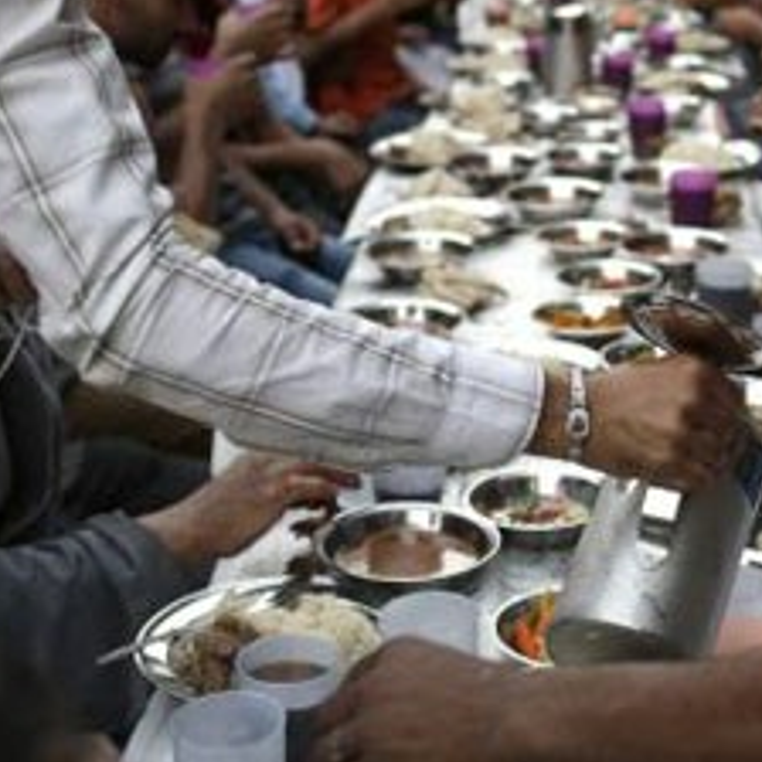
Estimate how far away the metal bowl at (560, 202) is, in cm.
454.3
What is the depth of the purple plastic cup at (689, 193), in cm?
425.0
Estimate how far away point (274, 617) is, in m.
1.97
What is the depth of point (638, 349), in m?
2.79
